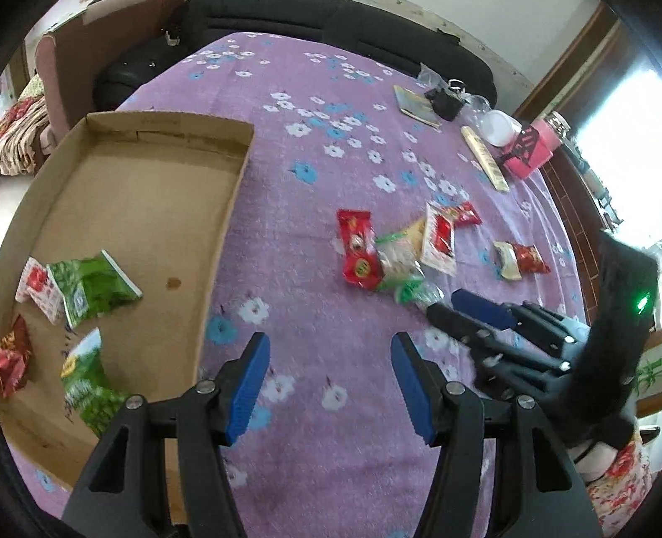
So how far away from us is the red-and-cream packet at (520,259) in this picture?
27.3 centimeters
I want to know how far the shallow cardboard box at (135,199) is from the pale packet at (396,253).
22.3 centimeters
I need to know if the pale packet at (396,253) is closer than 10 centimeters to the camera.
no
Roughly how far is the white-and-red sachet at (438,236) from the pink box at (530,150) in the actual scene?
36.5 centimeters
camera to the spot at (500,105) distance pls
116.8 centimeters
Would the purple flowered counter at (290,332) be farther from the viewpoint than the pale flat strip at (486,158)?
no
Is the gap between the camera and the red wrapper at (356,248) smaller than 40 centimeters?
yes
